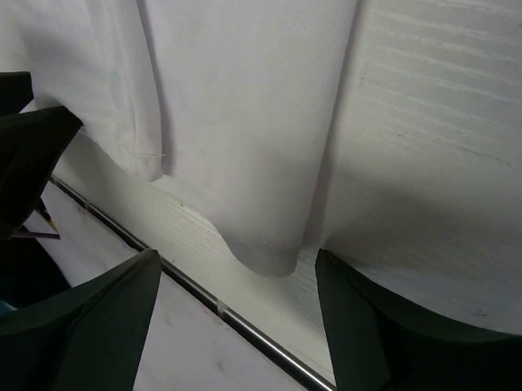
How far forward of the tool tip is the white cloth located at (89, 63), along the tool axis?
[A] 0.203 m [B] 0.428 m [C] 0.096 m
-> C
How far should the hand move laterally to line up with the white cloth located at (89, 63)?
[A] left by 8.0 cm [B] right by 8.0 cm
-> A
